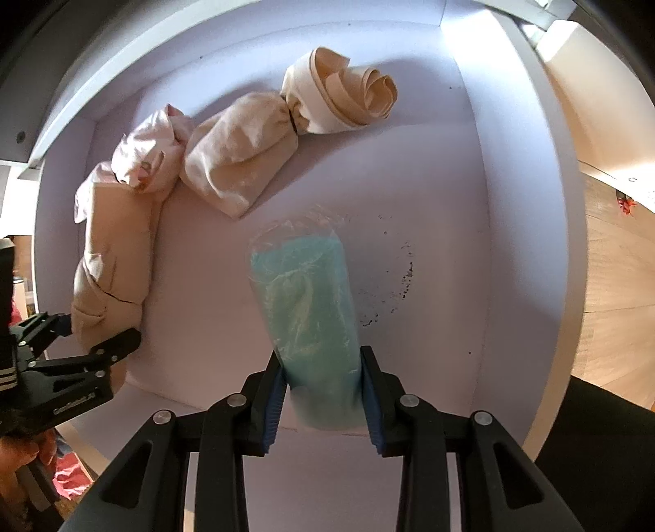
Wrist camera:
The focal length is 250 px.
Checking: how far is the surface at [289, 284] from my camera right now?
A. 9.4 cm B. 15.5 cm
A
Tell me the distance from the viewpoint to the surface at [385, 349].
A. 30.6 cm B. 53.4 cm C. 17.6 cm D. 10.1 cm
C
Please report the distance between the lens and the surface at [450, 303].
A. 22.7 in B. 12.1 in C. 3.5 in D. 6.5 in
D
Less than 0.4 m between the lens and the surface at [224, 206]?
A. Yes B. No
A
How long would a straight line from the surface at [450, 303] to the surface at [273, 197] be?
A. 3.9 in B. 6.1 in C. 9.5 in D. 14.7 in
B
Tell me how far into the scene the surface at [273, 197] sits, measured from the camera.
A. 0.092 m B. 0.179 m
B
